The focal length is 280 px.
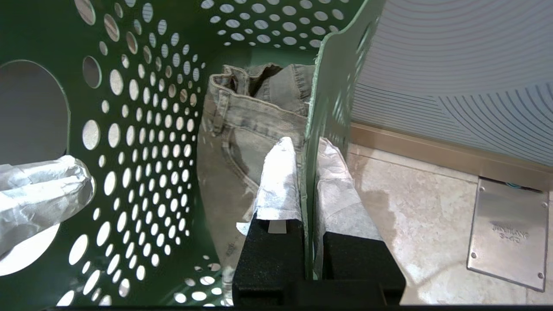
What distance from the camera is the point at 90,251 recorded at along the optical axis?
0.648 ft

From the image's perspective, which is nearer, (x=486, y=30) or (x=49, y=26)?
(x=49, y=26)

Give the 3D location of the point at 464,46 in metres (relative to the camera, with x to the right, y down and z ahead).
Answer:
(0.219, -0.127, 0.324)

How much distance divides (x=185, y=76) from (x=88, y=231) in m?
0.17

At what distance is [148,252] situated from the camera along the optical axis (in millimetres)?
262

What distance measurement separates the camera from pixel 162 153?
0.27 meters

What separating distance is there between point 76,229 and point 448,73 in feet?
1.42

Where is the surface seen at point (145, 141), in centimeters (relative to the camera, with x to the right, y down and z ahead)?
(-11.5, -1.2, 24.5)

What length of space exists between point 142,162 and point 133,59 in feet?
0.28

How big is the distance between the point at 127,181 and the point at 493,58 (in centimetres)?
40.7

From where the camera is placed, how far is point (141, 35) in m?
0.22

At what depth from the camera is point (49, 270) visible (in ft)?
0.56

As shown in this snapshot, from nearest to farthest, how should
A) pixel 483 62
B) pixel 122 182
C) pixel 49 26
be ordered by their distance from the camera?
pixel 49 26 < pixel 122 182 < pixel 483 62

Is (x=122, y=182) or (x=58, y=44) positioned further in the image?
(x=122, y=182)

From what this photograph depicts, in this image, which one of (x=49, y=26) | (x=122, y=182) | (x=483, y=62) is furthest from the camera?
(x=483, y=62)

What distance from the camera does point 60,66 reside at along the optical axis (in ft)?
0.54

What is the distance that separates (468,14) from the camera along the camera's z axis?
287 mm

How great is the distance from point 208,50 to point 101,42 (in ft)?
0.47

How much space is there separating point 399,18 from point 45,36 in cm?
33.1

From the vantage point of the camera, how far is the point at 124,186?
0.22 meters

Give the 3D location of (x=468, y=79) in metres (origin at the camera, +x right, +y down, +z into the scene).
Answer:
(0.252, -0.099, 0.364)

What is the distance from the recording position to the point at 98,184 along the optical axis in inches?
7.80

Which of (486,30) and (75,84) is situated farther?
(486,30)
